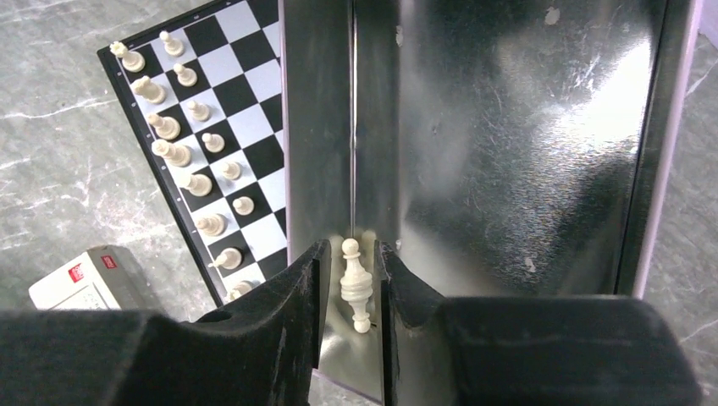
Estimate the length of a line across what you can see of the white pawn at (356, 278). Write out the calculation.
Actual span ≈ 4.2 cm
Opposite edges: (356, 240), (356, 330)
Span in the image = 330 − 240 = 90 px
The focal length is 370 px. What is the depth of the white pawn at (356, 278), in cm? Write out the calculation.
Depth = focal length × actual span / span in the image = 370 × 4.2 / 90 = 17.3 cm
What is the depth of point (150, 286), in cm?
32.4
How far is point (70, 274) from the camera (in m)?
0.29
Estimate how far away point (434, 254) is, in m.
0.17
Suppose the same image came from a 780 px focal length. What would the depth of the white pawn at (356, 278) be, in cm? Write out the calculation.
Depth = focal length × actual span / span in the image = 780 × 4.2 / 90 = 36.4 cm
